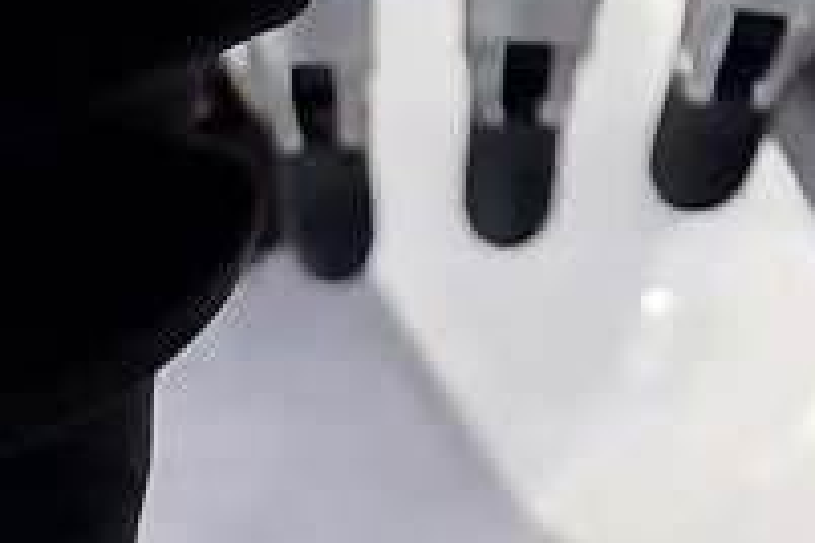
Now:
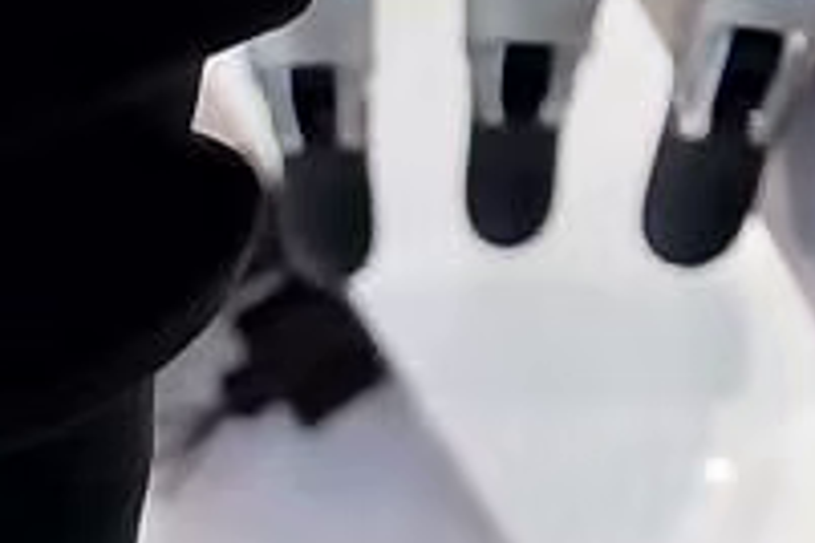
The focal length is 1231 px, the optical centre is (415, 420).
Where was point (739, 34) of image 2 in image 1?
on the gripper
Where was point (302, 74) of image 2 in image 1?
on the gripper
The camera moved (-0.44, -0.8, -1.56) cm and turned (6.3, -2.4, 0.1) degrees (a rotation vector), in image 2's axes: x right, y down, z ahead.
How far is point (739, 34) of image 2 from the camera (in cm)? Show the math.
Match in image 1: it moves with the camera, so can't triangulate
Depth by eye ~ 14.4 cm
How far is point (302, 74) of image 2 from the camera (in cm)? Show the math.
Match in image 1: it moves with the camera, so can't triangulate
Depth by eye ~ 16.7 cm
